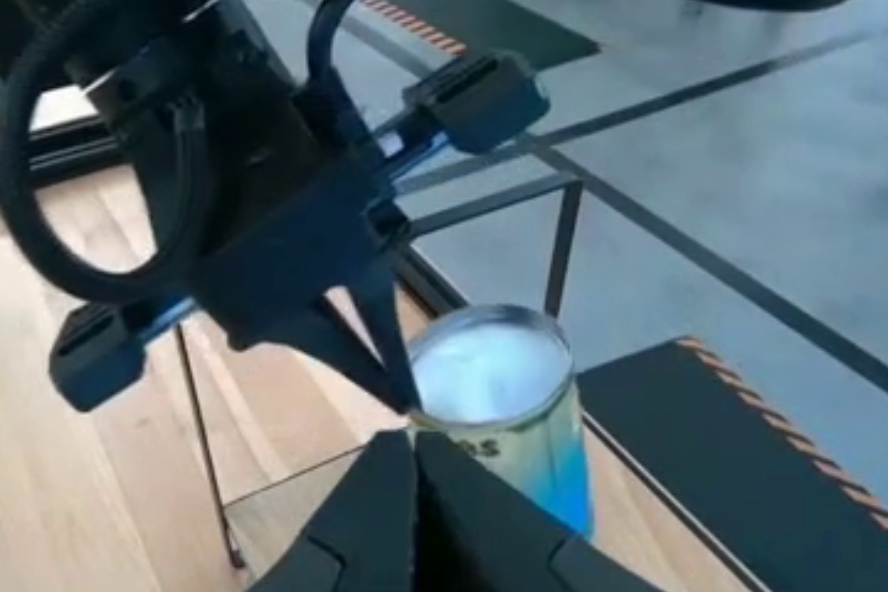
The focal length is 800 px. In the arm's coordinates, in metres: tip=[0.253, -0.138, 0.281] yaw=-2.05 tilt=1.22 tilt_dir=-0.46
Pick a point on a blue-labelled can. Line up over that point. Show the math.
Blue-labelled can: at (509, 410)
Going straight down, the gripper lands: below the image
Error right in the image: about 0.052 m
Error up in the image: about 0.136 m
Image right, in the arm's axes = (cos(yaw), sin(yaw)) = (cos(-2.05), sin(-2.05)) = (-0.461, -0.887)
Image up, in the arm's axes = (-sin(yaw), cos(yaw)) = (0.887, -0.461)
Move = error right * image right + error up * image up = 0.052 * (-0.461, -0.887) + 0.136 * (0.887, -0.461) = (0.097, -0.109) m
Goal = tip + move = (0.253, -0.138) + (0.097, -0.109) = (0.350, -0.247) m
Distance to move = sqrt(0.097^2 + (-0.109)^2) = 0.146 m
Lined up to begin with (within 0.02 m)? 0.146 >= 0.02, so no
